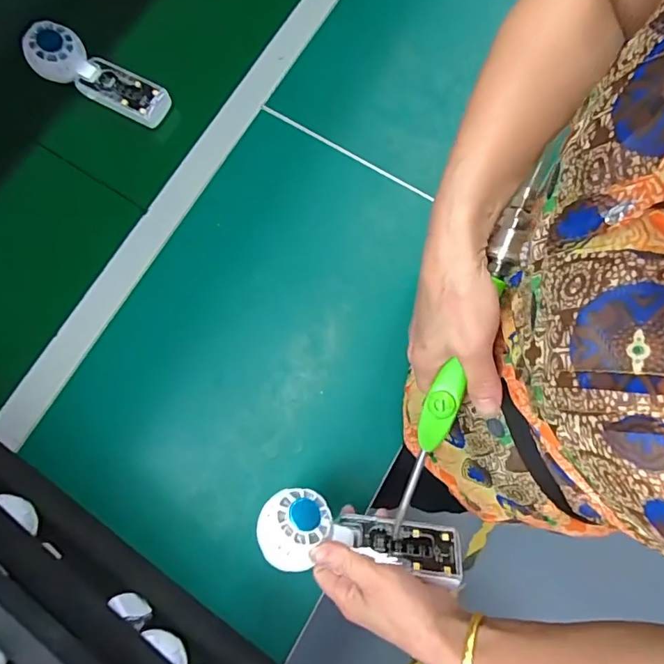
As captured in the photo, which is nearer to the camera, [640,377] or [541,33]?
[640,377]

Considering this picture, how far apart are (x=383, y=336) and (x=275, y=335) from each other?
0.124 meters

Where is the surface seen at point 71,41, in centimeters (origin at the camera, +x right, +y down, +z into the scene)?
(-30.9, -34.6, 54.7)

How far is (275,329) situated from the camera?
54.0 cm

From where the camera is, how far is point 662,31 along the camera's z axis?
0.550 feet

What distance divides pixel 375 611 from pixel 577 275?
0.982 ft

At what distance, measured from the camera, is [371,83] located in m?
0.599

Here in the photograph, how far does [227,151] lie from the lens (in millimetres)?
581

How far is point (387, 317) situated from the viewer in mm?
536

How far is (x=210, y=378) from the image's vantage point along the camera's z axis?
52.5 centimetres

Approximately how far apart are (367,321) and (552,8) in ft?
1.116

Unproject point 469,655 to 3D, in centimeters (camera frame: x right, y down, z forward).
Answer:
(9.4, 21.9, 32.6)

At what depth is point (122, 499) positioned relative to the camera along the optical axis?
0.499m

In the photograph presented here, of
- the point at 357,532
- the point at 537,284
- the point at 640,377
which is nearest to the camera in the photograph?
the point at 640,377

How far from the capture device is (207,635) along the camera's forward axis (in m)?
0.476

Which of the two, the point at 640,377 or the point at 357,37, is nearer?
the point at 640,377

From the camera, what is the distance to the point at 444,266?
0.929ft

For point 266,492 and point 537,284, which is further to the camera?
point 266,492

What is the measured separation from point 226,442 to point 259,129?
0.372 meters

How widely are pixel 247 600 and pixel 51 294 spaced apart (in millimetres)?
419

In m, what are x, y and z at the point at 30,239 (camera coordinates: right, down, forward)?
(-0.353, -0.110, 0.554)

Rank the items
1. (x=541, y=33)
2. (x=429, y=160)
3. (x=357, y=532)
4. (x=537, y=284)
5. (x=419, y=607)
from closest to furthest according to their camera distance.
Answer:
1. (x=537, y=284)
2. (x=541, y=33)
3. (x=419, y=607)
4. (x=357, y=532)
5. (x=429, y=160)

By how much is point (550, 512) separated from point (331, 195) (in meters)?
0.402
